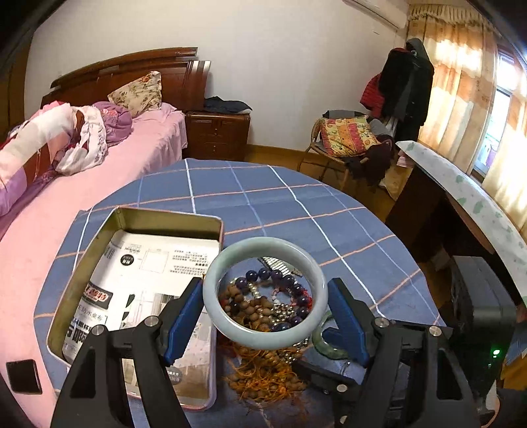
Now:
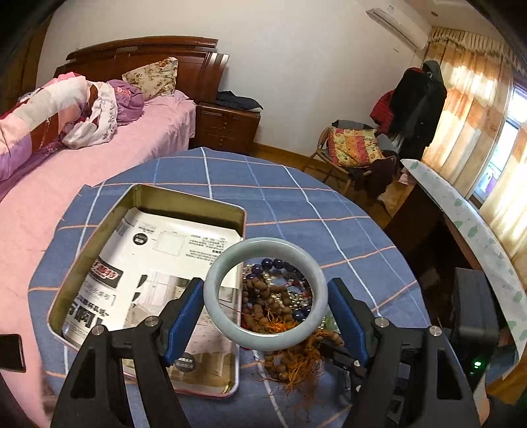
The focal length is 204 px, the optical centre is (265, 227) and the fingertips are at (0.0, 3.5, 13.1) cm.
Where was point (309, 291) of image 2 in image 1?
[299, 300]
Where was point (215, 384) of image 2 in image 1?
[200, 396]
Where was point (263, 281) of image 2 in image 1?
[249, 293]
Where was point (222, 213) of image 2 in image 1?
[202, 225]
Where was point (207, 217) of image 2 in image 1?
[188, 231]
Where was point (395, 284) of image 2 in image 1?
[396, 277]
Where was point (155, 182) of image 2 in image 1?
[139, 202]
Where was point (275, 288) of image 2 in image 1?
[260, 301]
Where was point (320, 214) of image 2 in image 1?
[310, 212]
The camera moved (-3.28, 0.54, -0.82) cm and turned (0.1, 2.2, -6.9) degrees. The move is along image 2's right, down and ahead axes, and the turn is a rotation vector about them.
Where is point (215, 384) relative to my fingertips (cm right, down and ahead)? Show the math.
In image 1: (200, 396)
Lens distortion: too large to triangulate
Depth by eye ≈ 12.3 cm
Right of the camera ≈ -4.0 cm
Down from the camera ≈ 12.5 cm
From the fingertips = (right, down, depth) − fingertips = (-4.0, 12.5, 12.3) − (0.0, 3.5, 13.1) = (-4.0, 9.0, -0.8) cm
Is that point where the fingertips would close? no
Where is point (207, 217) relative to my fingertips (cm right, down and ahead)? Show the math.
In image 1: (188, 231)
Lens distortion: too large to triangulate
Depth by eye ≈ 24.3 cm
Right of the camera ≈ -7.2 cm
Down from the camera ≈ -1.3 cm
From the fingertips = (right, down, depth) − fingertips = (-7.2, -1.3, 24.3) − (0.0, 3.5, 13.1) = (-7.2, -4.8, 11.2) cm
Is that point where the fingertips would close? no
